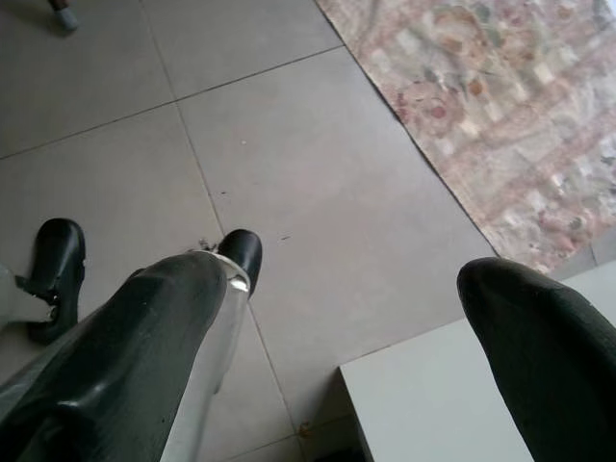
depth check: the spot at pixel (533, 363) vs the spot at pixel (357, 396), which is farther the spot at pixel (357, 396)
What's the distance from my viewpoint to the spot at pixel (295, 316)? 25.7 inches
please estimate depth for the spot at pixel (578, 201) 26.8 inches
